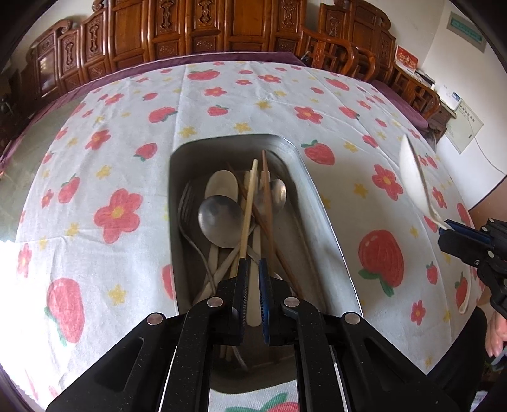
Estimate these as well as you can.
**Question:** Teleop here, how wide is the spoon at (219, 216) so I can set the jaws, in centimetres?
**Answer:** 3.9 centimetres

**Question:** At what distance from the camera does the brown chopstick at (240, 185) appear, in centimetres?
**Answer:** 19.5 centimetres

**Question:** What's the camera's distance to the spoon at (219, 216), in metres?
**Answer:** 0.165 metres

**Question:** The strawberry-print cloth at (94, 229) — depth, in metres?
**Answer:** 0.172 metres

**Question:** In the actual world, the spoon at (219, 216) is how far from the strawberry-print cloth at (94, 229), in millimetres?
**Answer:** 158 millimetres

